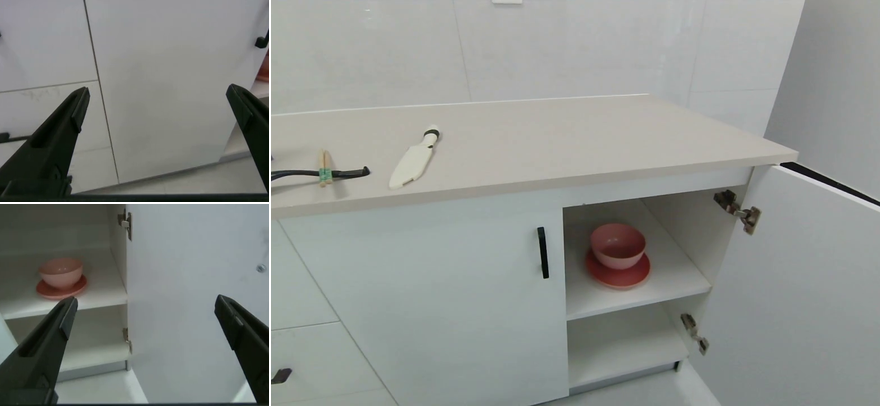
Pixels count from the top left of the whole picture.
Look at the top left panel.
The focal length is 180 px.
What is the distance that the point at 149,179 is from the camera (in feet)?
2.363

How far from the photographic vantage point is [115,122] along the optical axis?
0.440 metres

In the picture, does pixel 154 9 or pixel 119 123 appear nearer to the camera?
pixel 154 9

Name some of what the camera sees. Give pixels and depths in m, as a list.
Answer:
- closed door (163, 67): 0.368 m

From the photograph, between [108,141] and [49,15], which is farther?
[108,141]

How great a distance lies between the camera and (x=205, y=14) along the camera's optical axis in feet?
1.034

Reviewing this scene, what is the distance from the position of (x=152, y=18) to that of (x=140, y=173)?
1.536 feet

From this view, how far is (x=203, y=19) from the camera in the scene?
1.048 ft

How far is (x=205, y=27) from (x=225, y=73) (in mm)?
125

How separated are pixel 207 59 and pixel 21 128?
0.423 m

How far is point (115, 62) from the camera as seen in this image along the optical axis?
1.141 ft

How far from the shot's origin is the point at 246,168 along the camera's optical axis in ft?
2.443

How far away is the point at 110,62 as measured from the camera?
0.346 m

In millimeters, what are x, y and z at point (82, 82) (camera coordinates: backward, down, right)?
(-364, -35, -100)

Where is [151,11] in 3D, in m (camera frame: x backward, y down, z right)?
(-0.301, -0.147, 0.028)

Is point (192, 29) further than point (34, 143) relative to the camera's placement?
Yes

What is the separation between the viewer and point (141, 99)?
0.410m

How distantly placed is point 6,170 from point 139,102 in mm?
348
